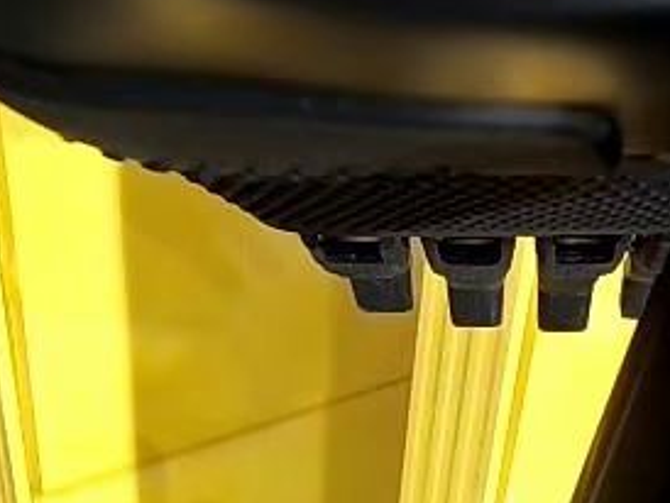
So how far away from us is the point at (x=485, y=137) in this picture?

0.064 m

How far into the scene is the point at (x=257, y=135), counting from the camera?

0.071 m

Please report the distance between the lens and the point at (x=619, y=125).

0.060 m

Need depth of the point at (x=654, y=216) from the camera.

0.084 m

Where along the depth axis is the point at (x=441, y=20), counting from the camera?

0.058 m

So which is further, the point at (x=570, y=206) or the point at (x=125, y=303)?

the point at (x=125, y=303)

How far is the point at (x=485, y=137) to the point at (x=619, y=125)?

0.011 m

